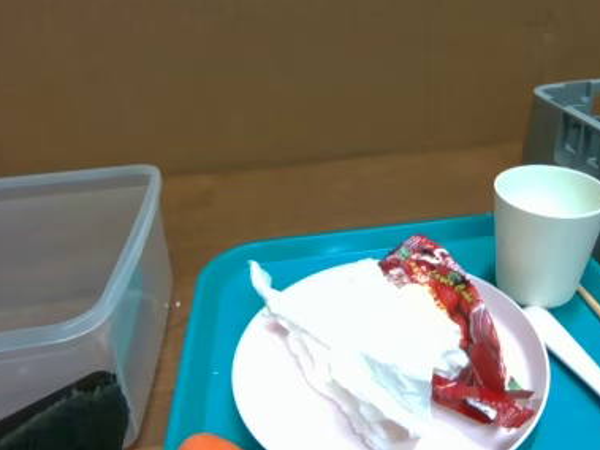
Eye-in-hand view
Q1. Dragging the crinkled red wrapper seen at <477, 393> to the right in the image: toward the centre or away from the centre?
A1. away from the centre

Q2. With pixel x increasing to the right, is the image centre's x minus the crinkled red wrapper seen at <477, 393>'s x-coordinate negative or positive?
A2. negative

Q3. Suppose the teal tray seen at <565, 449> gets nudged to the left in the picture; would it end up more centred?
A3. yes

